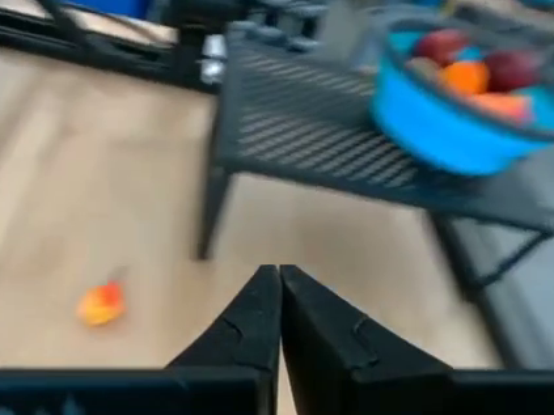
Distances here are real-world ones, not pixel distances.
direct distance the point at 153,70–the point at 8,9 = 236 mm
direct distance the point at 456,187–the point at 72,104 = 455 mm
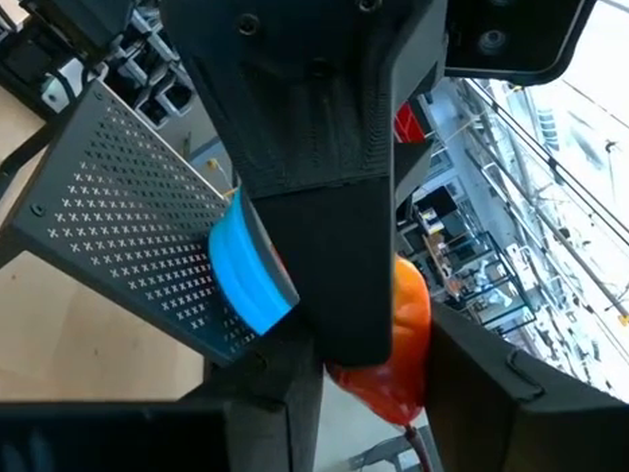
direct distance the point at 388,390–the point at 547,370 = 33 mm
direct distance the point at 609,274–the point at 177,255 = 4989 mm
